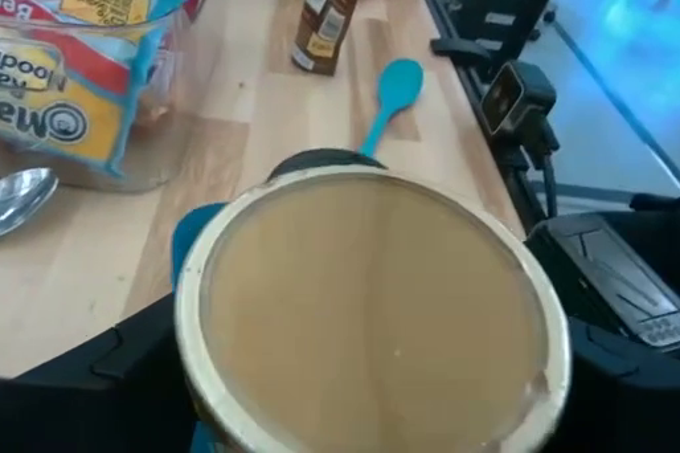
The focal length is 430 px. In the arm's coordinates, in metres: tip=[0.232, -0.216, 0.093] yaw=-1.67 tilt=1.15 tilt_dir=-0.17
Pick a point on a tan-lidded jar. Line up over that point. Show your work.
Tan-lidded jar: at (368, 315)
Spot straight below the gripper: (341, 293)
Offset right in the picture ≈ -0.003 m
Offset up in the picture ≈ -0.025 m
Picture right, in the arm's axes = (cos(yaw), sin(yaw)) = (cos(-1.67), sin(-1.67)) = (-0.099, -0.995)
Picture up, in the arm's axes = (-sin(yaw), cos(yaw)) = (0.995, -0.099)
Move = offset right · picture right + offset up · picture up = -0.003 · (-0.099, -0.995) + (-0.025) · (0.995, -0.099) = (-0.025, 0.005) m
New position = tip + move = (0.232, -0.216) + (-0.025, 0.005) = (0.207, -0.211) m
Distance to move = √((-0.025)² + 0.005²) = 0.025 m
Lined up to begin with (within 0.02 m)? 0.025 ≥ 0.02, so no
